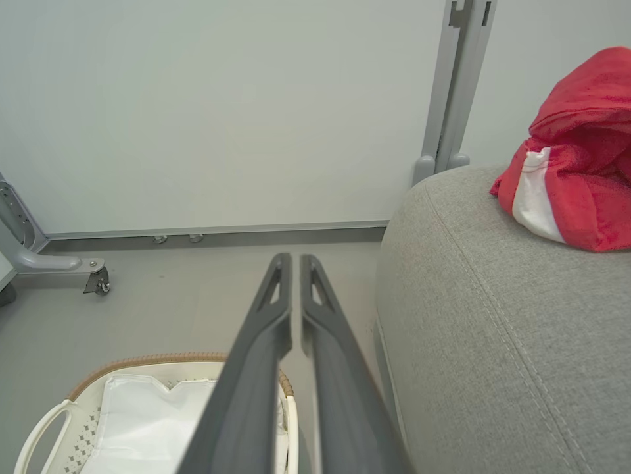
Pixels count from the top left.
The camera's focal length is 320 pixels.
The distance from the camera to point [430, 234] is fourteen inches.
The distance from the camera to point [208, 381] is eighteen inches.
The distance from the camera to point [595, 263] is ten inches.
The distance from the camera to point [599, 251] is ten inches.
The distance from the camera to point [327, 159] is twenty-eight inches.
